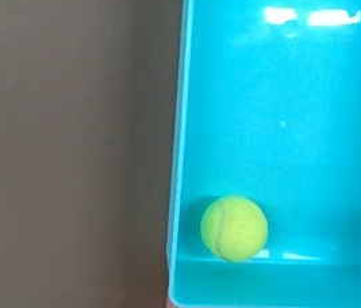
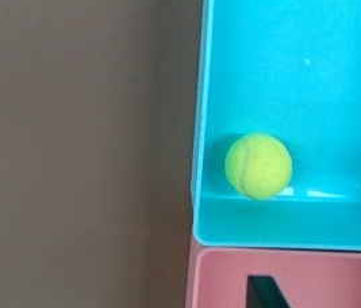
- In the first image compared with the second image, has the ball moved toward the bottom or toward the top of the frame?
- Toward the bottom.
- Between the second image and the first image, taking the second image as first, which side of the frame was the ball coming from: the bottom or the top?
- The top.
